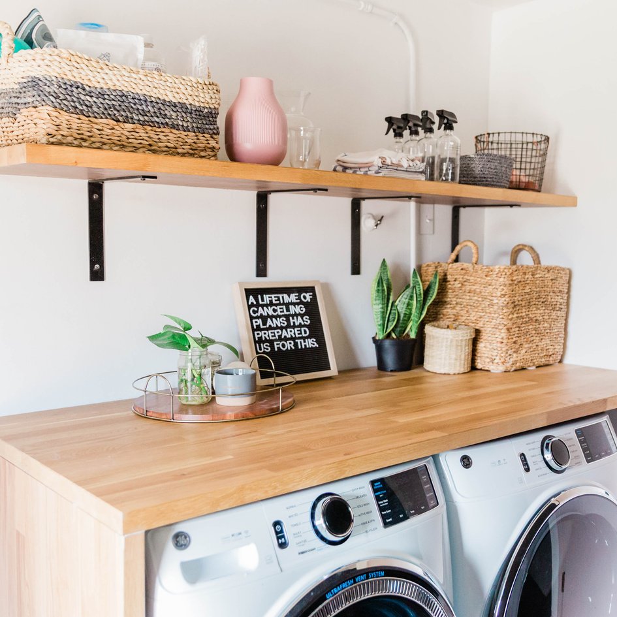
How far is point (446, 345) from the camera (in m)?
2.275
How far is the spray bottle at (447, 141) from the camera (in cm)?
223.4
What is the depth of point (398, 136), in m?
2.172
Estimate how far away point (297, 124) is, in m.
1.882
